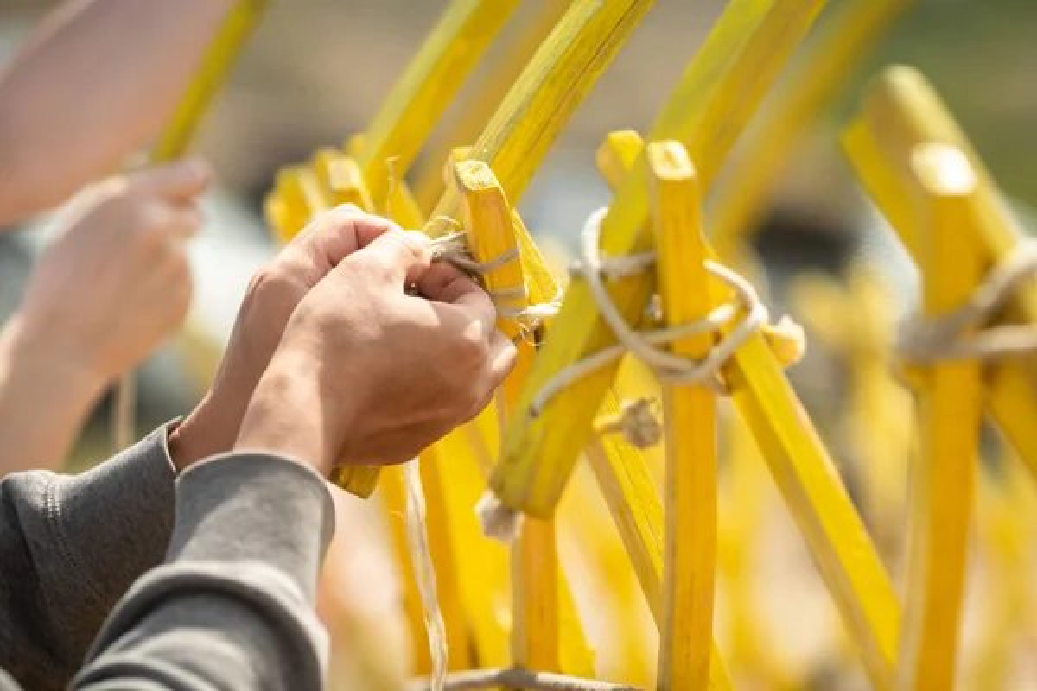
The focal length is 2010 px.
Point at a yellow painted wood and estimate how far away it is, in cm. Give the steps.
Location: (814, 500)
Opposite edges: (628, 137), (887, 686)
Apparent size = √((887 - 628)² + (686 - 137)²) = 607 px
Actual size ≈ 28.0 cm
Depth = focal length × actual size / apparent size = 2010 × 28.0 / 607 = 92.7 cm
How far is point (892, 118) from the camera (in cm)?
83.6
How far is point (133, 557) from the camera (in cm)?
102.3
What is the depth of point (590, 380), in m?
0.890
